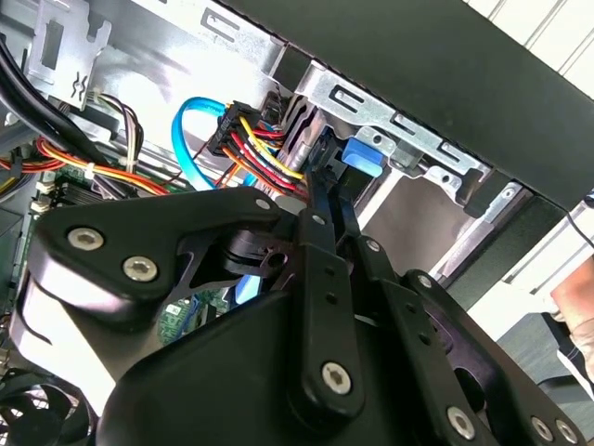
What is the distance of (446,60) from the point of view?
0.383 ft

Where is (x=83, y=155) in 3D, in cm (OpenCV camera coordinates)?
(-12.0, -3.7, 20.6)

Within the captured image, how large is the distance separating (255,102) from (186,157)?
0.505 feet

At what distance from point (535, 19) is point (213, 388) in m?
0.338

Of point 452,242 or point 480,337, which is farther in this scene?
point 452,242

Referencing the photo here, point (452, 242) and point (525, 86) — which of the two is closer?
point (525, 86)

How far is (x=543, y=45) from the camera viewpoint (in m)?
0.282

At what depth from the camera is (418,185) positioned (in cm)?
24.7

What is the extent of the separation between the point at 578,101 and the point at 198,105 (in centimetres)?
15.5

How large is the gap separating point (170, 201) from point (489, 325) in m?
0.456

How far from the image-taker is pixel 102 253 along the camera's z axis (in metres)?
0.069

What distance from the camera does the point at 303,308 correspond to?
0.259ft

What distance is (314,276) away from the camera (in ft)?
0.292

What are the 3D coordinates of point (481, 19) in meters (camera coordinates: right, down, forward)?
(0.057, -0.062, 0.111)

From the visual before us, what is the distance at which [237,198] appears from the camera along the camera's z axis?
108 mm

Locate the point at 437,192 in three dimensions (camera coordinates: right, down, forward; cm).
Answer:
(8.4, -1.7, 21.7)

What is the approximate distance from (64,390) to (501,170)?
402mm

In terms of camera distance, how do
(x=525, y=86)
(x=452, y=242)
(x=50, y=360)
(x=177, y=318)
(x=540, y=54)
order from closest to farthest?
(x=50, y=360)
(x=525, y=86)
(x=452, y=242)
(x=540, y=54)
(x=177, y=318)

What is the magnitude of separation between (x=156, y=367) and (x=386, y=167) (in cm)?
12.3

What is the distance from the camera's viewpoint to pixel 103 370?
2.47 inches

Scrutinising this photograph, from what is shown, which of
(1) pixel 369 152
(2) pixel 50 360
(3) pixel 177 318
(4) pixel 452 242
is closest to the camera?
(2) pixel 50 360

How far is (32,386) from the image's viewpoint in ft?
1.091
